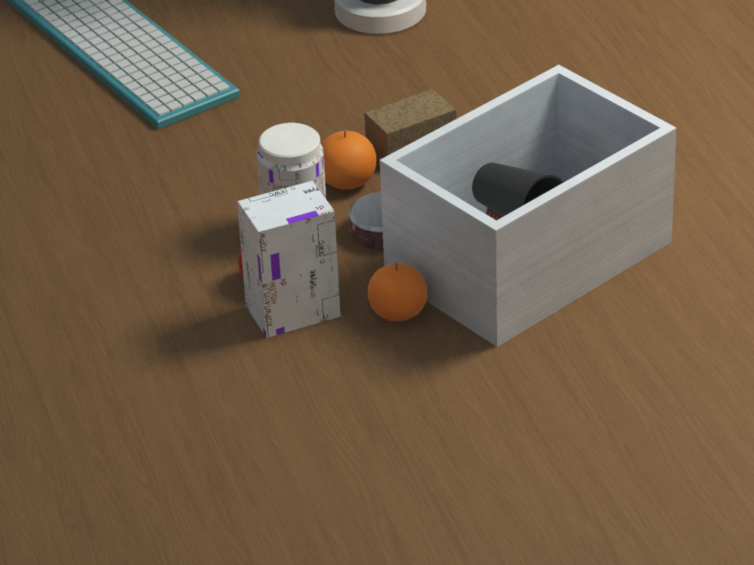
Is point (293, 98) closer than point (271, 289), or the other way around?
point (271, 289)

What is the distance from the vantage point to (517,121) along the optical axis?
3.153 meters

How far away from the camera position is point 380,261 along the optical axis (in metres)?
3.151

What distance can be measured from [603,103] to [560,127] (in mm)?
103

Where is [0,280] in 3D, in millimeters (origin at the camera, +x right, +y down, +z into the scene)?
(-466, -2, 3148)

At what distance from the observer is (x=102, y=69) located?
3505 millimetres

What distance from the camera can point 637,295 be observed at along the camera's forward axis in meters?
3.078

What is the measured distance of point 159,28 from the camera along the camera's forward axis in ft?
11.764

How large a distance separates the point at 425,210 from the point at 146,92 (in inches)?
23.84

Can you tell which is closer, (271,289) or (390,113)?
(271,289)

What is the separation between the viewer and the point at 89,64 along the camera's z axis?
351.8 centimetres

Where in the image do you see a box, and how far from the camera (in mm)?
[289,258], 2983 mm

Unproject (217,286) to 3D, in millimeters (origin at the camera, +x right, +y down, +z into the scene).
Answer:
(-195, 4, 3123)

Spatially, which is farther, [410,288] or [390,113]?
[390,113]

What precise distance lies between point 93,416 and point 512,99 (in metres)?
0.652

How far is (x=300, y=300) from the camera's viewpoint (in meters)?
3.025

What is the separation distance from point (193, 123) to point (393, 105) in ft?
0.929

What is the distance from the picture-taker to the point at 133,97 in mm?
3445
